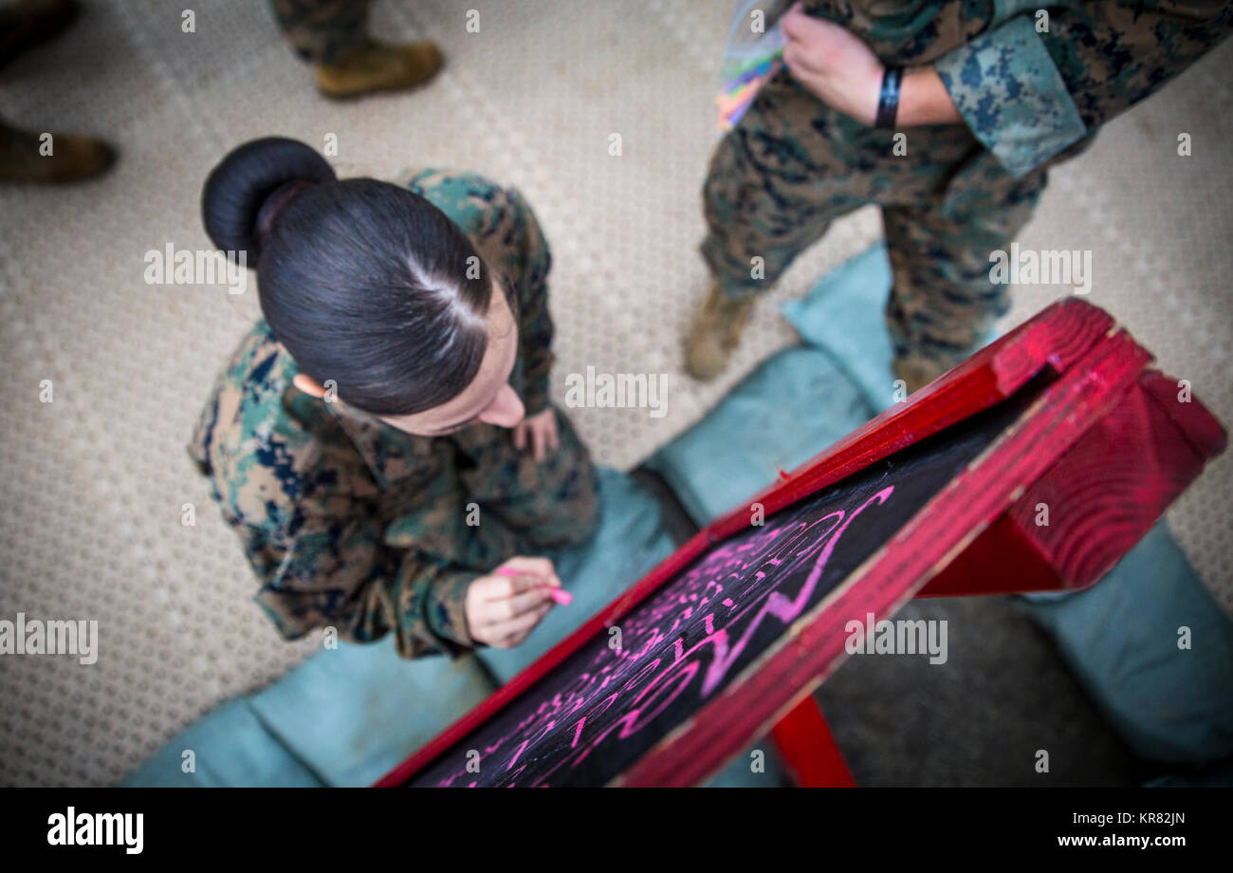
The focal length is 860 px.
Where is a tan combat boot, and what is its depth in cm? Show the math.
Position in the image: (378, 69)
Opposite edges: (317, 82), (443, 57)
Apparent size = sqrt((443 - 317)^2 + (82 - 57)^2) = 128 px
Physical size: about 26.9 cm
Depth = focal length * physical size / apparent size = 860 * 26.9 / 128 = 180.7 cm
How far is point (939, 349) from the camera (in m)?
1.353
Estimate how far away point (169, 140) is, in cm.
180.7
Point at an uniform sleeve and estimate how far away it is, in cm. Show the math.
Position in the image: (357, 581)
Opposite edges: (238, 529), (465, 622)
Apparent size = sqrt((465 - 238)^2 + (622 - 529)^2) = 245 px
Physical size: about 28.8 cm
Depth = focal length * physical size / apparent size = 860 * 28.8 / 245 = 101.1 cm
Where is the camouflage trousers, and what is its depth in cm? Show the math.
Position in the image: (846, 176)
Opposite edges: (713, 157), (1005, 287)
Apparent size = sqrt((1005 - 713)^2 + (287 - 157)^2) = 320 px
Physical size: about 45.3 cm
Depth = focal length * physical size / apparent size = 860 * 45.3 / 320 = 121.7 cm
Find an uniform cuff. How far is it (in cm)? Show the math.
Position in the image: (1012, 95)
Opposite edges: (974, 40), (1053, 156)
Apparent size = sqrt((1053 - 974)^2 + (156 - 40)^2) = 140 px
Physical size: about 15.8 cm
Depth = focal length * physical size / apparent size = 860 * 15.8 / 140 = 97.1 cm
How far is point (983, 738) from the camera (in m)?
1.436
